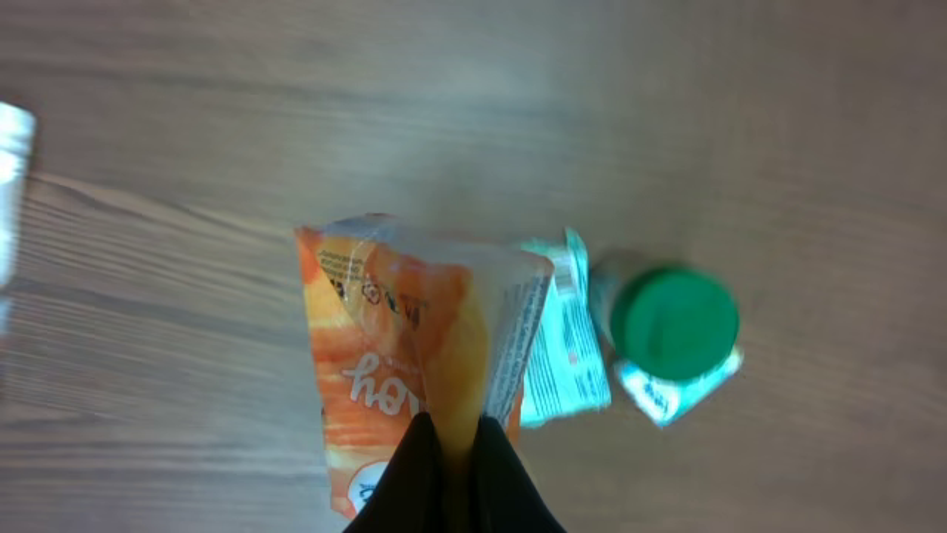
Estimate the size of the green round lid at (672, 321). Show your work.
Real span ≈ 6.8 cm
Edges: (620, 295), (730, 350)
Apparent span = √((730 - 620)² + (350 - 295)²) = 123 px
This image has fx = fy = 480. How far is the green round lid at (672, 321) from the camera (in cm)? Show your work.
Depth = focal length · real span / apparent span = 480 · 6.8 / 123 = 26.5 cm
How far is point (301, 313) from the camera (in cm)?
33.0
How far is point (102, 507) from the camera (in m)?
0.35
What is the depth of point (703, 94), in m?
0.32
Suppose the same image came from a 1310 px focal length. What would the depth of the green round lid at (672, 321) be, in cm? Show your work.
Depth = focal length · real span / apparent span = 1310 · 6.8 / 123 = 72.4 cm
